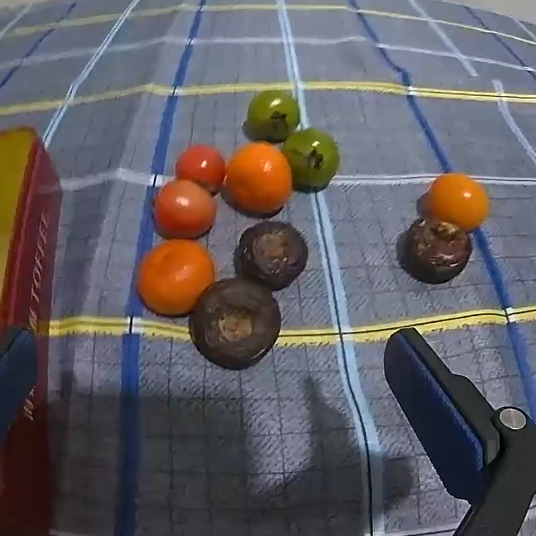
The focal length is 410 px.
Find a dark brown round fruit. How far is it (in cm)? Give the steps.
Position in the image: (236, 322)
Edges: (215, 363), (255, 282)
Apparent size = √((255 − 215)² + (363 − 282)²) = 90 px
Physical size ≈ 4.3 cm
Depth = focal length × physical size / apparent size = 410 × 4.3 / 90 = 19.6 cm
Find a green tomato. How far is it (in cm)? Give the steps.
Position in the image: (309, 151)
Edges: (302, 129), (323, 187)
Apparent size = √((323 − 302)² + (187 − 129)²) = 62 px
Physical size ≈ 4.0 cm
Depth = focal length × physical size / apparent size = 410 × 4.0 / 62 = 26.5 cm
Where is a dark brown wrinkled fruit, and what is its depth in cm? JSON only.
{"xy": [435, 250], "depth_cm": 19.8}
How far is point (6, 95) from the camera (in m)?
0.434
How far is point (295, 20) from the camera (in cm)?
49.2
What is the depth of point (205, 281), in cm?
20.1
